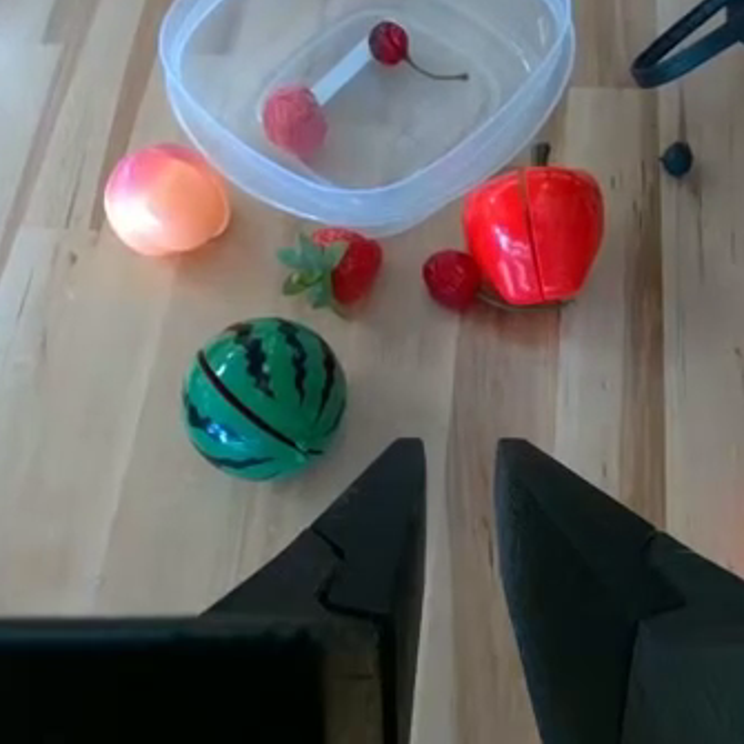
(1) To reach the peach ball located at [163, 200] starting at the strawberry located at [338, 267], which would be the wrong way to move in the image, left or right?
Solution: right
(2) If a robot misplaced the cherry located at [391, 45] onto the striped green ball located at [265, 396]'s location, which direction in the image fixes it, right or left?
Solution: right
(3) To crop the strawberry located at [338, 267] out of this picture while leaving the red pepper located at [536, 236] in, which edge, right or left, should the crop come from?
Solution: left
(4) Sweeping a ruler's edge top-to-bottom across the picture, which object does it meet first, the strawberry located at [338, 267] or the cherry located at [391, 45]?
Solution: the cherry
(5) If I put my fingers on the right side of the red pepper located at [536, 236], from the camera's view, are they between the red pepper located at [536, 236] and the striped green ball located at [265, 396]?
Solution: no
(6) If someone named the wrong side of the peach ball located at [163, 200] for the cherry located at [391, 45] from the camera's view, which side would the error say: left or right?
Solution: left
